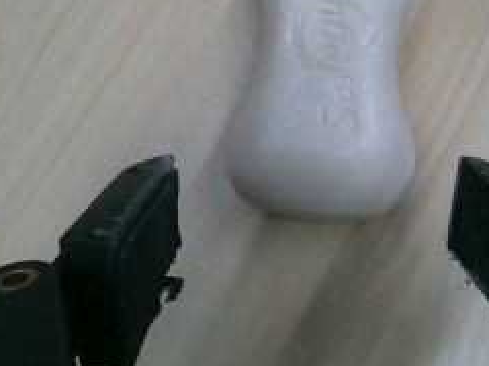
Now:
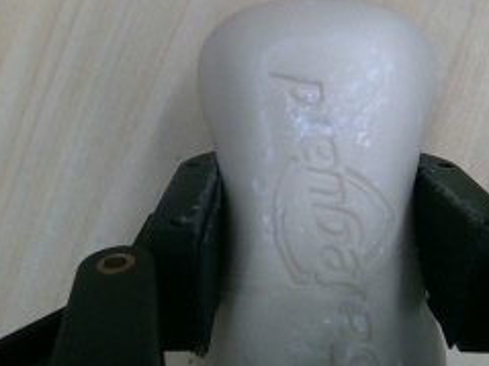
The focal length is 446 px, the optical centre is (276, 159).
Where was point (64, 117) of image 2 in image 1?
out of view
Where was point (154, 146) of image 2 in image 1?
out of view
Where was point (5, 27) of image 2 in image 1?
out of view
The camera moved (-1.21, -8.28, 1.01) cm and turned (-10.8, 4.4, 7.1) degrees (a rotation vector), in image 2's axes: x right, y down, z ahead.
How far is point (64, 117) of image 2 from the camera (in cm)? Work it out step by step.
Same point in image 1: out of view, so can't triangulate
Estimated depth ≈ 13.6 cm
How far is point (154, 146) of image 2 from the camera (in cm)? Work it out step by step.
Same point in image 1: out of view, so can't triangulate
Estimated depth ≈ 13.5 cm
